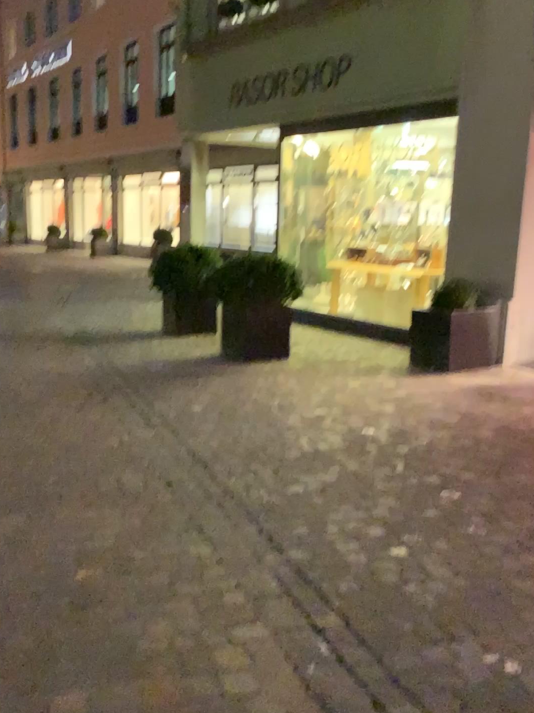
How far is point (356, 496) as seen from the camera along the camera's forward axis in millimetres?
3768

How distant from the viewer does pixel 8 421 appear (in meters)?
4.84

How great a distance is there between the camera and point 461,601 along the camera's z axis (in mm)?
2729

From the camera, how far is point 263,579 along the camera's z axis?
2.88 m

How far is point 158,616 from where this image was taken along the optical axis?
8.37 ft

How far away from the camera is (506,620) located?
8.54 feet

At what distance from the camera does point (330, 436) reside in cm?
479

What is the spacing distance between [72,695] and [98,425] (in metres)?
2.86

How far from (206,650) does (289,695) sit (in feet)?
1.04

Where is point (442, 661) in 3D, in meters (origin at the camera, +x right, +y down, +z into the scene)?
(0.52, 0.91, 2.36)

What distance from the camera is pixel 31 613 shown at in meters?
2.50

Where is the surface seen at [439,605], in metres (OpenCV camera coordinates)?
(0.59, 0.85, 2.70)

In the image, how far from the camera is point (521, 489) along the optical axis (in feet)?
12.7

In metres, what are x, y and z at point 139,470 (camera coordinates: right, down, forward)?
(-0.65, 0.59, 4.04)
